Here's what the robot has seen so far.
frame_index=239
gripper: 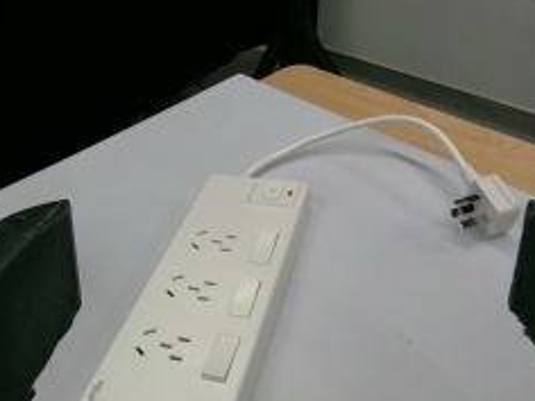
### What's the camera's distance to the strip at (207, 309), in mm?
Approximately 308 millimeters.

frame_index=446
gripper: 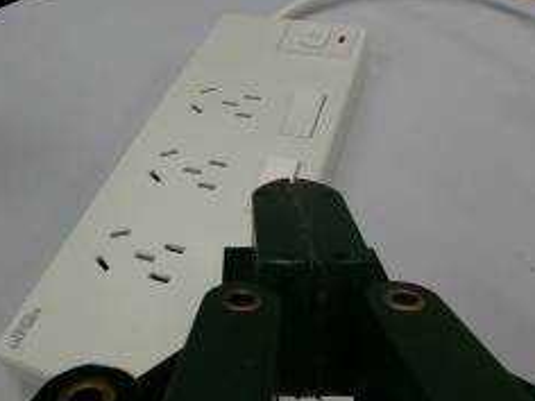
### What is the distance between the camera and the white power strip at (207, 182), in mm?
Approximately 198 millimeters.

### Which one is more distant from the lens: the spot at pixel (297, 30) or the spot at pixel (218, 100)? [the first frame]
The spot at pixel (297, 30).

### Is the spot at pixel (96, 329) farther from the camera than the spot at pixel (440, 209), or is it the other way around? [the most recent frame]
The spot at pixel (440, 209).

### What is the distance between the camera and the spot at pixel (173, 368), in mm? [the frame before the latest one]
Approximately 278 millimeters.

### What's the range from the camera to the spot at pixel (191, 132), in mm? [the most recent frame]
Approximately 218 millimeters.

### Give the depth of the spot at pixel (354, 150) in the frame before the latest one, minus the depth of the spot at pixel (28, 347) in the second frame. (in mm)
303 millimeters.

